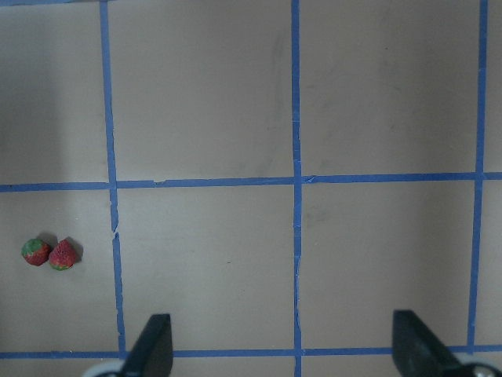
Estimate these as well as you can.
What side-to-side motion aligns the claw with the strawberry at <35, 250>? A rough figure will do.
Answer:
Best guess: 11 inches to the left.
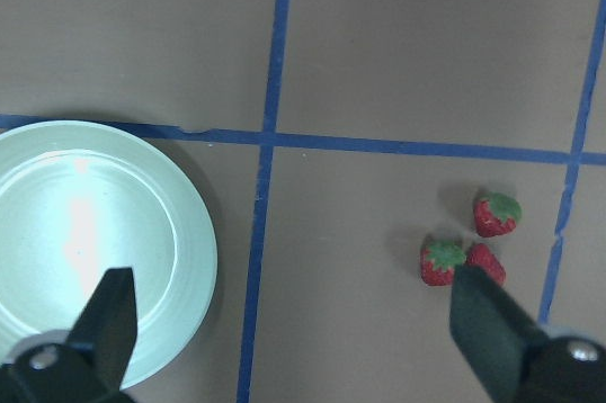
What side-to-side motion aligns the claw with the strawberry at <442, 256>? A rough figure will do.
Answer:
Best guess: 5 inches to the right.
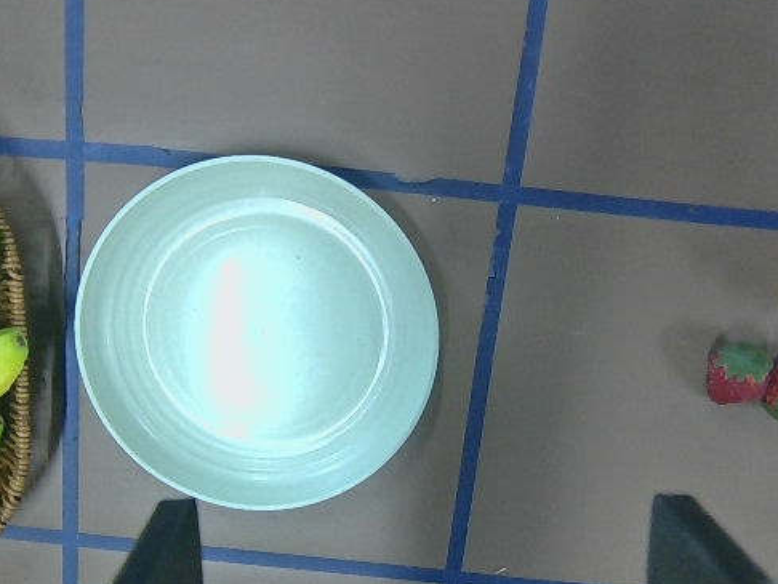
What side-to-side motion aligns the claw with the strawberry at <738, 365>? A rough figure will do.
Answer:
Best guess: 7 inches to the right.
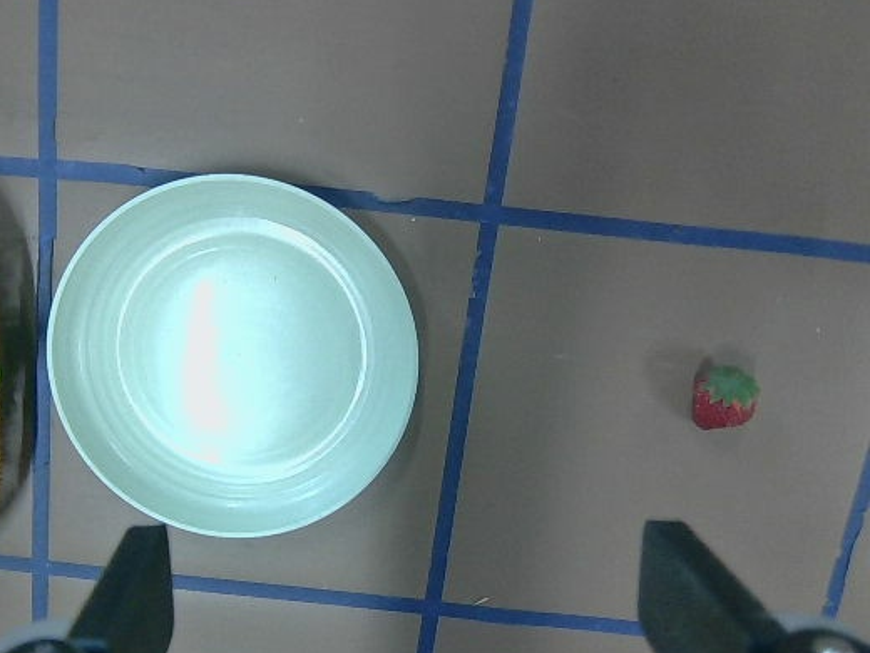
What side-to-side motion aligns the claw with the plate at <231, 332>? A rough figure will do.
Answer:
Best guess: 3 inches to the left.
